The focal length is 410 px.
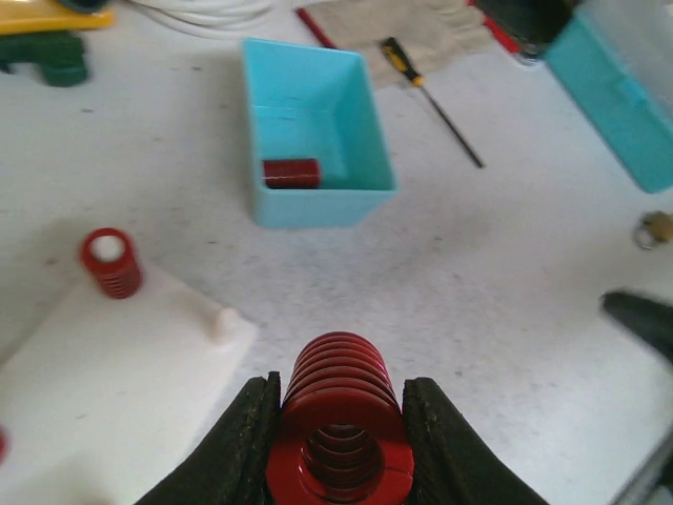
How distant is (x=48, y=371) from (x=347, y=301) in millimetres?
213

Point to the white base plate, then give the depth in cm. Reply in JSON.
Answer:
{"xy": [95, 400], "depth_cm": 26.0}

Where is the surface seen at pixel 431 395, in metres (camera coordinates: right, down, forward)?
(0.018, 0.028, 0.082)

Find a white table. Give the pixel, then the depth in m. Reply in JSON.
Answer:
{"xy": [505, 316], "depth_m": 0.392}

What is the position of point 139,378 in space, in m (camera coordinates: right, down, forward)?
(-0.137, 0.081, 0.274)

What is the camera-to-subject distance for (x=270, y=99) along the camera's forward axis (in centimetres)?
38.6

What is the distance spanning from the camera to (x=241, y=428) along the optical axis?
6.9 centimetres

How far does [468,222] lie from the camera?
1.386 feet

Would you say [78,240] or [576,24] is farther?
[576,24]

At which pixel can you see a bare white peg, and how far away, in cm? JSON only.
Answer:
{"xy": [223, 323], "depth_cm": 23.9}

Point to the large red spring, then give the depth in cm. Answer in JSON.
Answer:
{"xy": [338, 381], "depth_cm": 9.2}

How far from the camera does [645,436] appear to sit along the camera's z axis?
392mm

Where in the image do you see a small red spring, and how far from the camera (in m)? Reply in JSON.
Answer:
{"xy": [110, 263], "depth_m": 0.237}

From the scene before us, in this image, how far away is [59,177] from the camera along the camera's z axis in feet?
1.012

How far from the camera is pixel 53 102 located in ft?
1.081

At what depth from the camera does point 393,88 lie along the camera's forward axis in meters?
0.463

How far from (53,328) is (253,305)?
133mm

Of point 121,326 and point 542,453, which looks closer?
point 121,326

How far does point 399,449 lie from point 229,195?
29.8 cm

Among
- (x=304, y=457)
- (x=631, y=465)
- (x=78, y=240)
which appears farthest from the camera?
(x=631, y=465)

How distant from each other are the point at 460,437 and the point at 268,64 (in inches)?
13.95

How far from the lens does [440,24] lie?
1.744ft
